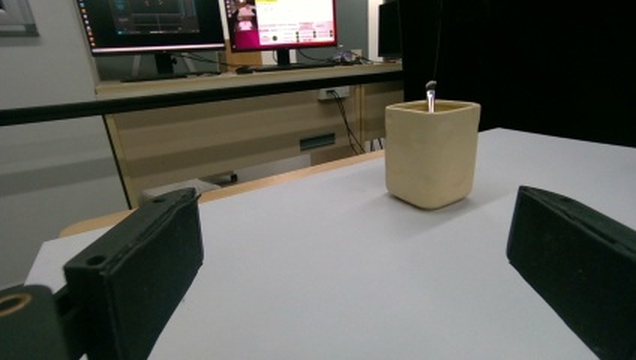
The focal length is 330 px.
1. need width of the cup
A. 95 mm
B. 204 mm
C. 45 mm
A
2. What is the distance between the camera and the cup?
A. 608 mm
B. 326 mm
B
